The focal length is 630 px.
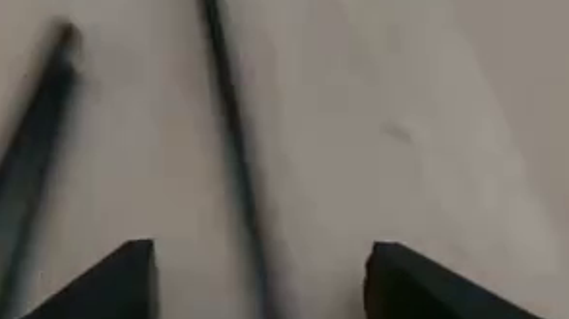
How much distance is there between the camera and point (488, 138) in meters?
0.132

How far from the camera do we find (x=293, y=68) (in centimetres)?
13.1

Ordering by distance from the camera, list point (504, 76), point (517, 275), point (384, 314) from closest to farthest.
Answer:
point (384, 314) → point (517, 275) → point (504, 76)

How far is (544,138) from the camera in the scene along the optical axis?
0.134 m

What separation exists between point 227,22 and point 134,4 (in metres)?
0.020

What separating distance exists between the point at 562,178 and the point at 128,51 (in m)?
0.089

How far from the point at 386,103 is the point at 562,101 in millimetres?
38

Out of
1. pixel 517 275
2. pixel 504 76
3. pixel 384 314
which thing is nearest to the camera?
pixel 384 314

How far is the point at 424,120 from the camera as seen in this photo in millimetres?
131

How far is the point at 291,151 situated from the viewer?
0.401 feet

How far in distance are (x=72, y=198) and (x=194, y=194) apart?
2.2cm

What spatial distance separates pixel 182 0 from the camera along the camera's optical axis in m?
0.134

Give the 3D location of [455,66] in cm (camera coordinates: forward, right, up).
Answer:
(13.9, 3.5, 2.0)

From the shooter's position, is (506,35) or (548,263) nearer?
(548,263)

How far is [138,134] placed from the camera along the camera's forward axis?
0.118 metres

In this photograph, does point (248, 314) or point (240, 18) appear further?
point (240, 18)

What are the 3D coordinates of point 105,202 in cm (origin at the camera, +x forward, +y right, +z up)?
(11.0, -3.3, -0.8)

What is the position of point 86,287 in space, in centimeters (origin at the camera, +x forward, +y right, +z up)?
(8.2, -2.7, -1.7)

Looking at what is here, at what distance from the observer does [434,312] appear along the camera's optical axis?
0.083 metres

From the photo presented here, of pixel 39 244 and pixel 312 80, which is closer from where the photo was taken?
pixel 39 244

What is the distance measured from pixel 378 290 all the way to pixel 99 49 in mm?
72

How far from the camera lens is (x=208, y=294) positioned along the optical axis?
4.18 inches
